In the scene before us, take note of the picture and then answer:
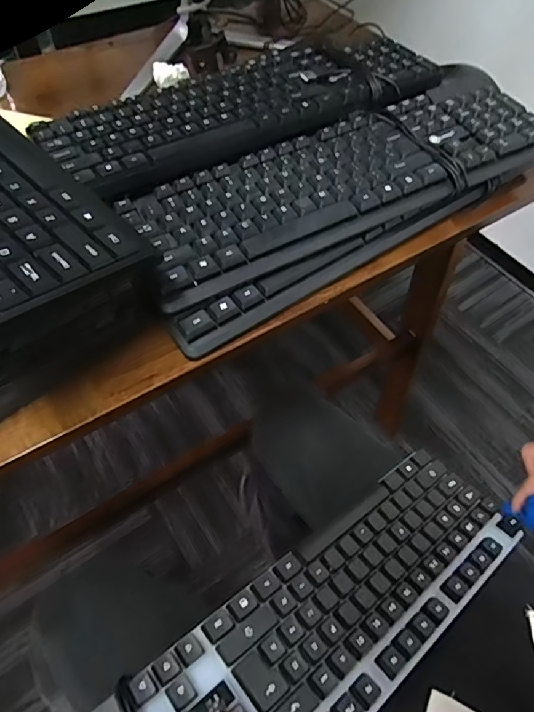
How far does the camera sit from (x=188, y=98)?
0.47 metres

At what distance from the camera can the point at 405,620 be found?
1.224ft

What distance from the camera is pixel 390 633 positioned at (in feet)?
1.20

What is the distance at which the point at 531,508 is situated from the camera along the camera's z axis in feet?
1.44

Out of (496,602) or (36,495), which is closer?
(496,602)

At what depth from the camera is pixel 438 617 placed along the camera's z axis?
1.224 feet

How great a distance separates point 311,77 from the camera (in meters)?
0.50

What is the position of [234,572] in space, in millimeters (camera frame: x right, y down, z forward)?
(-66, 436, 964)

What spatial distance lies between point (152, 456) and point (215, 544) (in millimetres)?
249

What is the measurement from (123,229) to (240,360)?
92.2 centimetres

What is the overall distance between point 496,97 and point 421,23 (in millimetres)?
1179

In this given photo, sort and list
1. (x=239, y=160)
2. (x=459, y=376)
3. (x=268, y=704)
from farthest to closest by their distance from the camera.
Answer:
1. (x=459, y=376)
2. (x=239, y=160)
3. (x=268, y=704)

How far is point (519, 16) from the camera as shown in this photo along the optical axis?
121.8 cm

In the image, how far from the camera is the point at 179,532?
102.5 centimetres

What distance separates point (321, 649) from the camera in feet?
1.15

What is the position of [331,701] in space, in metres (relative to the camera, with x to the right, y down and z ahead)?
(0.046, 0.243, 0.336)

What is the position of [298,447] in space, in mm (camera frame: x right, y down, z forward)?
(37, 105, 552)

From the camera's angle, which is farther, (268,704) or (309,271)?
(309,271)

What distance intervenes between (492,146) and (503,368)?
948mm

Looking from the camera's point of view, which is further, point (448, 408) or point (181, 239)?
point (448, 408)

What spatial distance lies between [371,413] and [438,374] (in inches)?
7.59

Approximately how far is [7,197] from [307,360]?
3.376ft

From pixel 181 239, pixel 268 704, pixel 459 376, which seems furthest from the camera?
pixel 459 376
